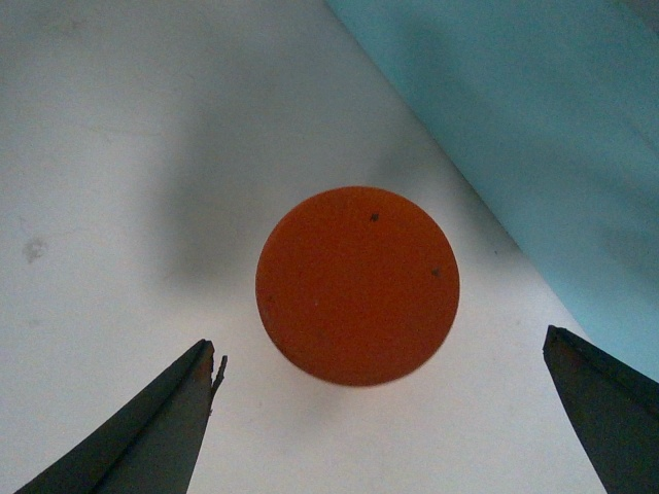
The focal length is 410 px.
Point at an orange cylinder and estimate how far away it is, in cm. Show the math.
Position in the image: (358, 284)
Endpoints: (255, 286), (458, 286)
Apparent size = 458 − 255 = 203 px
Physical size ≈ 4.3 cm
Distance = focal length × physical size / apparent size = 410 × 4.3 / 203 = 8.7 cm
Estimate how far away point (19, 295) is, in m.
0.164
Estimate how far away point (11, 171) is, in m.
0.172
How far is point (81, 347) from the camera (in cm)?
16.1
